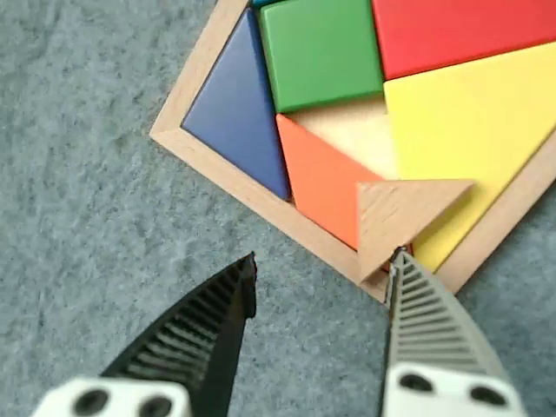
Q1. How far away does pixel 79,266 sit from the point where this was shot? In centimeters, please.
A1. Somewhere near 17.7 centimeters.

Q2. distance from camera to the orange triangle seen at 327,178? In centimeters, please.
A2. Roughly 13.5 centimeters.

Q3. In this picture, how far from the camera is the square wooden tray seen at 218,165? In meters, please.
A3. Maybe 0.144 meters.

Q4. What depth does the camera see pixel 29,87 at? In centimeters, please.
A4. 17.0 centimeters from the camera.

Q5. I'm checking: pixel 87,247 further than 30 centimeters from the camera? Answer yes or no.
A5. No

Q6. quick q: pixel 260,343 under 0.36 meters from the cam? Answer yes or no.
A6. Yes

